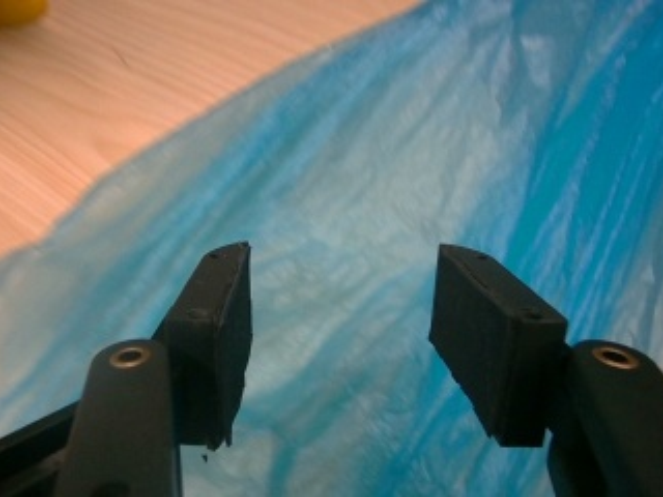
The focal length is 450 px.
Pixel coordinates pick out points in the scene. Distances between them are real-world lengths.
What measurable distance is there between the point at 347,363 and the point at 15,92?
22.5 centimetres

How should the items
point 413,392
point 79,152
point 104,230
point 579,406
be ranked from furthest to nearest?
point 79,152 → point 104,230 → point 413,392 → point 579,406

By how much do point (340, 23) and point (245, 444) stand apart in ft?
0.784

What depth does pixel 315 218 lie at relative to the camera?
18.9 cm

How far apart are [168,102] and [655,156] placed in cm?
24.0

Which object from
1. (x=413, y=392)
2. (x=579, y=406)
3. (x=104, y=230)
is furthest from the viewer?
(x=104, y=230)

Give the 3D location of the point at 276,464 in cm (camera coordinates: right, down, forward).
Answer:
(-1.8, 7.1, 14.5)

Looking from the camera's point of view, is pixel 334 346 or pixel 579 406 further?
pixel 334 346

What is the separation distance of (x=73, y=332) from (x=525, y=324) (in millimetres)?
159

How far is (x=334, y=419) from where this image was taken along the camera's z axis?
153mm

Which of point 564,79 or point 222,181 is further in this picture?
point 564,79

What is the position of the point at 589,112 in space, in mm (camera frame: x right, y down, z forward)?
(125, -66, 225)

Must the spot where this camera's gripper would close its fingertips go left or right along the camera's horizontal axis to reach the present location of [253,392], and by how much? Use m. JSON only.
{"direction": "left", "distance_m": 0.029}

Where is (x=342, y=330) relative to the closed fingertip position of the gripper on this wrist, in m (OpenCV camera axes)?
(0.002, 0.024, 0.056)

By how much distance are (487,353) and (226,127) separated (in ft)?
0.591

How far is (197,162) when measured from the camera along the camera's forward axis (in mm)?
208

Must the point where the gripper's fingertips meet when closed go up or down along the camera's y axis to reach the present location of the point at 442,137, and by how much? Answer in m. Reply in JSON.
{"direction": "up", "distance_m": 0.058}

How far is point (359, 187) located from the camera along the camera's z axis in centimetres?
19.6

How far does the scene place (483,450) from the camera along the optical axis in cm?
15.1

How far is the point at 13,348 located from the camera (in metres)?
0.161

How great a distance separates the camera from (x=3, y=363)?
158 millimetres

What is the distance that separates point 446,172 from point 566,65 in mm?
95

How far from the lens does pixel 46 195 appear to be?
0.647 ft

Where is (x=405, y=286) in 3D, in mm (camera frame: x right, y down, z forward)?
(28, 15, 179)

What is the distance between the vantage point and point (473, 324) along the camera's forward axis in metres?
0.085

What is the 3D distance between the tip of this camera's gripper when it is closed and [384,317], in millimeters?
65
